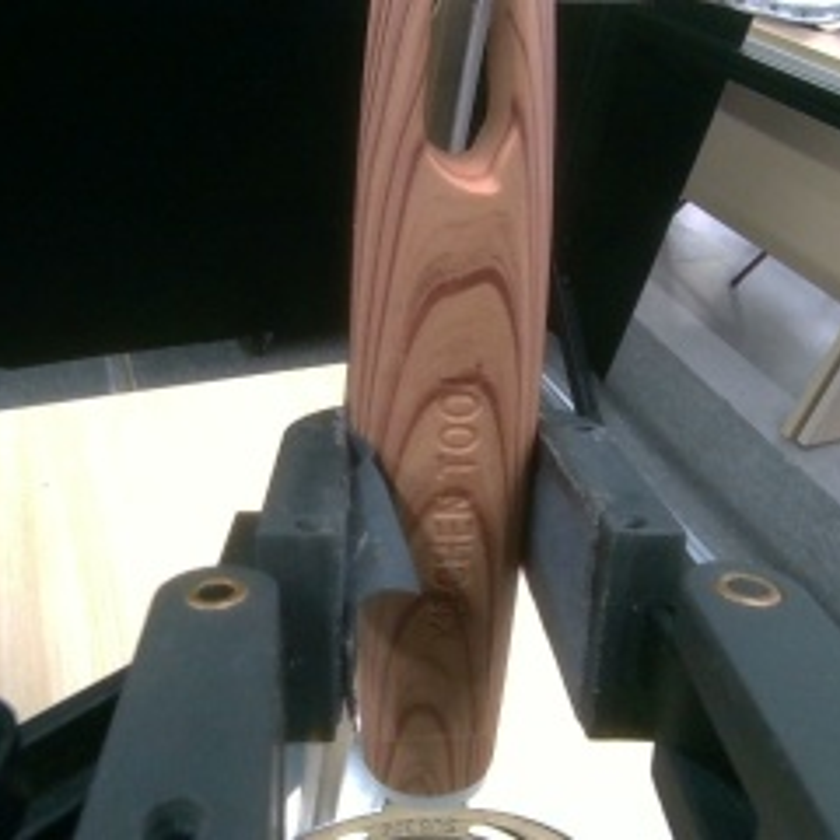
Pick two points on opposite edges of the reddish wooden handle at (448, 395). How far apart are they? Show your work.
Real span ≈ 2.3 cm
Endpoints: (348, 391), (537, 399)
Apparent span = √((537 − 348)² + (399 − 391)²) = 189 px
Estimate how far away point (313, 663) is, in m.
0.08
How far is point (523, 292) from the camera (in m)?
0.09
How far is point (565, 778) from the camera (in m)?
0.42
